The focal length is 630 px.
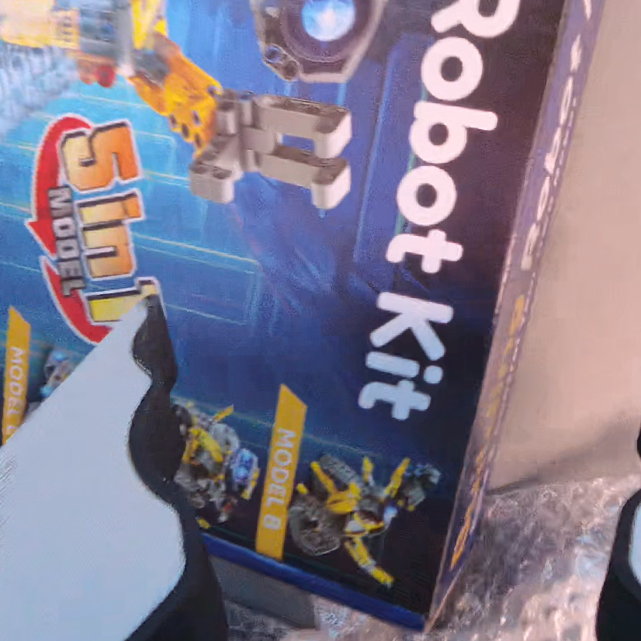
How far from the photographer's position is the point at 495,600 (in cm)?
17.1

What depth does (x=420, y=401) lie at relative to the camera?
14.9 cm

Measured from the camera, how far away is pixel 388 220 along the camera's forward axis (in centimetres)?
14.8

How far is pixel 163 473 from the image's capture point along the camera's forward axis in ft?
0.34

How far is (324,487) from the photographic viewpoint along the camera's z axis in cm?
16.2

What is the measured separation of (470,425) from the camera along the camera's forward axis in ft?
0.47

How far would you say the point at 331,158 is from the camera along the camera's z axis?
0.15 meters

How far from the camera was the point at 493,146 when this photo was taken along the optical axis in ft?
0.45
